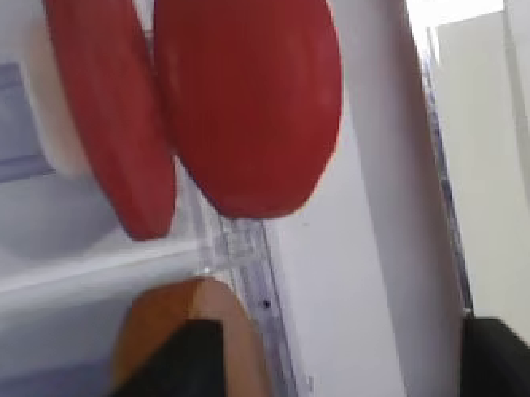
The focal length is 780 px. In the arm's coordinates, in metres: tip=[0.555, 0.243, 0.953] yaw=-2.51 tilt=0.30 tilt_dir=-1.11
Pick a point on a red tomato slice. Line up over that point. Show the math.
Red tomato slice: pixel (101, 48)
Where the gripper would land: (316, 248)
Offset right in the image ≈ -0.049 m
Offset up in the image ≈ 0.056 m
Image right, in the arm's axes = (cos(yaw), sin(yaw)) = (cos(-2.51), sin(-2.51)) = (-0.807, -0.590)
Image up, in the arm's axes = (-sin(yaw), cos(yaw)) = (0.590, -0.807)
Move = offset right * image right + offset up * image up = -0.049 * (-0.807, -0.590) + 0.056 * (0.590, -0.807) = (0.073, -0.016) m
Goal = tip + move = (0.555, 0.243) + (0.073, -0.016) = (0.628, 0.227) m
Distance to move = sqrt(0.073^2 + (-0.016)^2) = 0.075 m
Lined up to begin with (within 0.02 m)? 0.075 >= 0.02, so no
